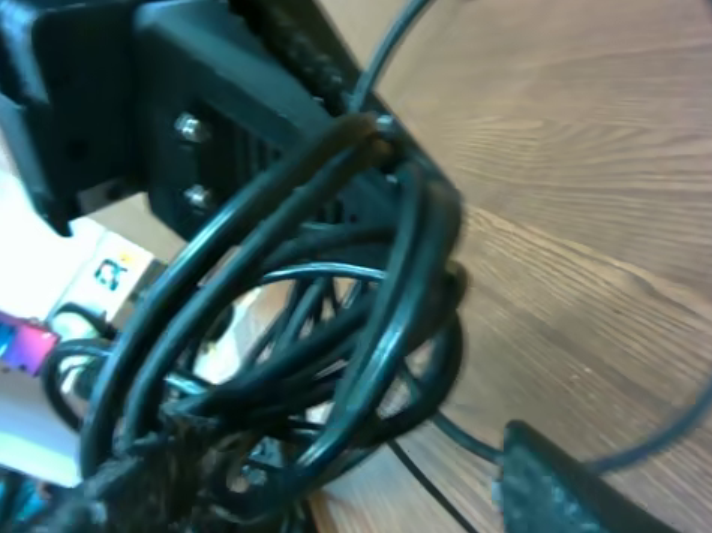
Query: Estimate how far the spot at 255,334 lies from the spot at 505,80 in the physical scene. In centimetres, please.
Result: about 57.9 centimetres
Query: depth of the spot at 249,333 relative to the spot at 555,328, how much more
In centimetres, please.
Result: about 50.4 centimetres
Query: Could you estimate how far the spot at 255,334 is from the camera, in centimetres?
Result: about 87.2 centimetres
